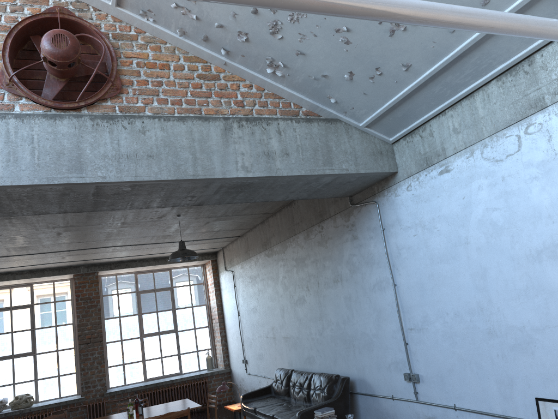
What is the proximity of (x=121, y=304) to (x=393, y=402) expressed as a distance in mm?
8733

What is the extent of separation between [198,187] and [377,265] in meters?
2.59

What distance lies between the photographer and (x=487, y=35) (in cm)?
397

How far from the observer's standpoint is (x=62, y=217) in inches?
284

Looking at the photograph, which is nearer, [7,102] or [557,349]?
[557,349]

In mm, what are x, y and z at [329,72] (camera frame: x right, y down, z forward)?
(513, -1395, 4917)

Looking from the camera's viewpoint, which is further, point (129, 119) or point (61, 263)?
point (61, 263)

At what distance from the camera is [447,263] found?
16.6ft

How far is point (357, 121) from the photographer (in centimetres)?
558

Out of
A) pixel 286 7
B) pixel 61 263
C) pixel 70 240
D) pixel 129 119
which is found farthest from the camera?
pixel 61 263

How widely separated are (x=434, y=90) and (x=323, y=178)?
4.89ft

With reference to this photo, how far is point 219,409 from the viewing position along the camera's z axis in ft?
38.0

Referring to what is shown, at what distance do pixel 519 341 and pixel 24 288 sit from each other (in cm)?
1151

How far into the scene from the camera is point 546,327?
13.2 ft

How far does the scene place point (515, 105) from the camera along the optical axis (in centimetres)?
418

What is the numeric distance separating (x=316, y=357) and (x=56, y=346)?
7384mm

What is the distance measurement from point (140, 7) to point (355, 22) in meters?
2.14

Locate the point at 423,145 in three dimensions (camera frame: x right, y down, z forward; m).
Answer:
(1.58, -0.70, 5.30)

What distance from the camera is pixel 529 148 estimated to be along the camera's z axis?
4076 millimetres

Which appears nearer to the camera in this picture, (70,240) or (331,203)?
(331,203)

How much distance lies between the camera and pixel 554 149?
12.7 ft

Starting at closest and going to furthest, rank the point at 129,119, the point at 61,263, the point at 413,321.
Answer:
the point at 129,119
the point at 413,321
the point at 61,263

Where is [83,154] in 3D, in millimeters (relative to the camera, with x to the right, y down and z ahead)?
(-1784, -500, 4412)
